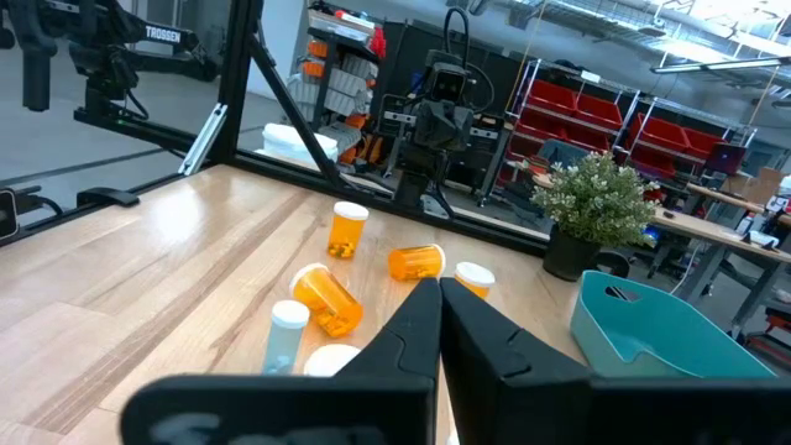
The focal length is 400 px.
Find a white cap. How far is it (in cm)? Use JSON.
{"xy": [289, 310], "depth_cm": 29.0}
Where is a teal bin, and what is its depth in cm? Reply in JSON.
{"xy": [644, 335], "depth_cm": 52.5}
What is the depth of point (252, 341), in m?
0.338
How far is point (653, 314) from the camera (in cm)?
52.0
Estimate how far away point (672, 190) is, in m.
3.906
